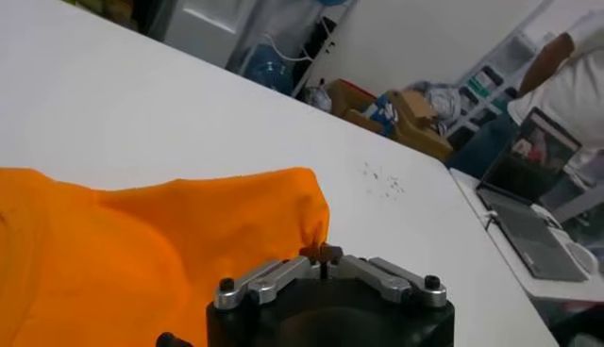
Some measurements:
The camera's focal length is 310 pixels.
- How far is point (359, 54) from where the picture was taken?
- 207.5 cm
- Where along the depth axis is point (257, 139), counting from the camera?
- 45.6 cm
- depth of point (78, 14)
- 40.9 cm
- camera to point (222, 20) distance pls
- 139.8 cm
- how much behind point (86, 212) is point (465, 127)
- 215.0 cm
